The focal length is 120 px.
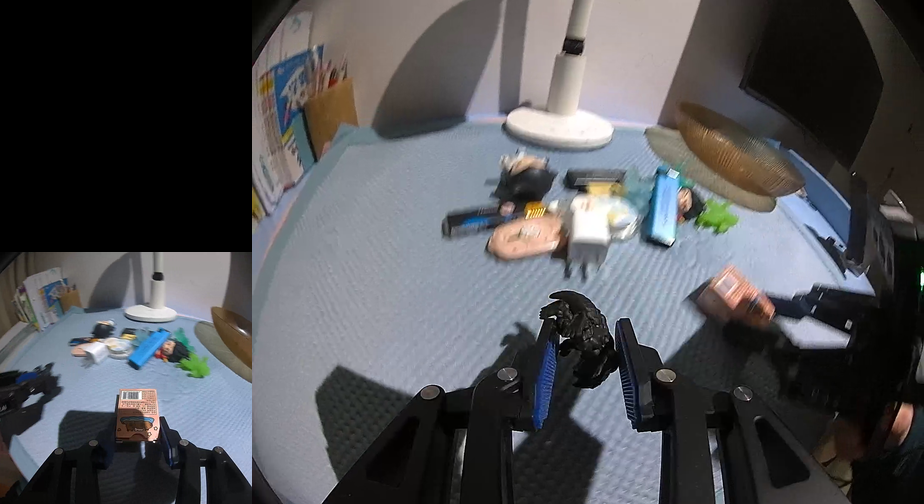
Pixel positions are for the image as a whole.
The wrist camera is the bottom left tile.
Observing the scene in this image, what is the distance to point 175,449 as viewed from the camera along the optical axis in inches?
2.52

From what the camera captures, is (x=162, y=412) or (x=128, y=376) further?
(x=128, y=376)

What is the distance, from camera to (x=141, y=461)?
0.100 m

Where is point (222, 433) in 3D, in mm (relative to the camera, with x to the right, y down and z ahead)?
(120, 67, 101)

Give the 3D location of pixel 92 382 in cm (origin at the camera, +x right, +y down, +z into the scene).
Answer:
(-5.2, 0.6, 17.7)

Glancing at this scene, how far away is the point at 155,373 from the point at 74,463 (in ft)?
0.503

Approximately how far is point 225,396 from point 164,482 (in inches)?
5.84

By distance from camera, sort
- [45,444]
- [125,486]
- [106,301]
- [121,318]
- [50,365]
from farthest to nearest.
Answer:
[106,301] > [121,318] > [50,365] > [45,444] > [125,486]

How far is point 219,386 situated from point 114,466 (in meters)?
0.187

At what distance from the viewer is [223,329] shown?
0.160 metres

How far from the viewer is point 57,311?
44.5cm

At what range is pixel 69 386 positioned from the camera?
0.584ft

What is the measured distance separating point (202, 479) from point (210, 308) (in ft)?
1.571

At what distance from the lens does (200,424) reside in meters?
0.116

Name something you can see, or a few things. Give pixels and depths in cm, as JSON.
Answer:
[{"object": "brown holder", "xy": [70, 300], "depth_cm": 41.4}, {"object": "pink printed box", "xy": [137, 407], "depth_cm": 11.6}]

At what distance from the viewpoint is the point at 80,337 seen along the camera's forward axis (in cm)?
27.8

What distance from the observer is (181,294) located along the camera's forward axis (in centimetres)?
31.1

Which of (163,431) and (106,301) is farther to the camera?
(106,301)
